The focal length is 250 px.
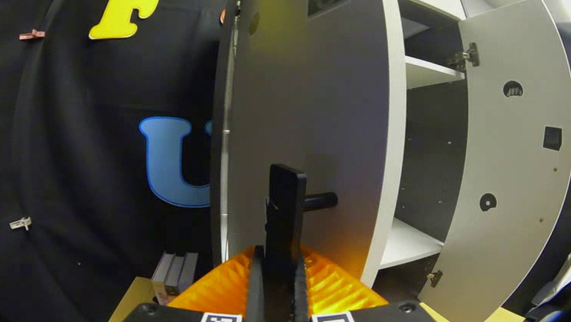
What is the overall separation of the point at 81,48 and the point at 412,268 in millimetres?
1262

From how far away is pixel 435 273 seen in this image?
470mm

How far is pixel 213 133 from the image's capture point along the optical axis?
308 mm

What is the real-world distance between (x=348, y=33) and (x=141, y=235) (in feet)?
2.73

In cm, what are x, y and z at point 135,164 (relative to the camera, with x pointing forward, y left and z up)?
(63.3, 44.6, -2.1)

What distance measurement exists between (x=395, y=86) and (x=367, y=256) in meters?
0.10

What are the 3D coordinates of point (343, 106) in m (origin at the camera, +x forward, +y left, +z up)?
(0.134, -0.033, 0.035)

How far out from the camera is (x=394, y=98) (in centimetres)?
10.5

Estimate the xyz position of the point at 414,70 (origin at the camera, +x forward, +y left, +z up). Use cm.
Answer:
(43.9, -28.0, 21.3)

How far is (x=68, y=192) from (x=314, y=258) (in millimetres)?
848

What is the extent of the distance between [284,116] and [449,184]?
19.75 inches

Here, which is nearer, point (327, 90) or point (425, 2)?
point (327, 90)

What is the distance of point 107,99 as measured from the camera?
0.57 meters

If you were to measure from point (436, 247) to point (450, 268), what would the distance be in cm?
7.6

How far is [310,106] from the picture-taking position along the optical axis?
0.16 metres

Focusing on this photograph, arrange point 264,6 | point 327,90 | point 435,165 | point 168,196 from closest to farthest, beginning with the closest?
point 327,90, point 264,6, point 435,165, point 168,196

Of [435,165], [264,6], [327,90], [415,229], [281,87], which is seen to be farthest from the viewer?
[415,229]

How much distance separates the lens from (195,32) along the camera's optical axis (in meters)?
0.62

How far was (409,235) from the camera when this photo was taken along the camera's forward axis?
22.32 inches

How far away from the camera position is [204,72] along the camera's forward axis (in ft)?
2.13

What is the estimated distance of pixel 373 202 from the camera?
0.379 feet

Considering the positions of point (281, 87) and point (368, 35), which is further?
point (281, 87)

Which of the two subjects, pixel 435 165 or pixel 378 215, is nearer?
pixel 378 215
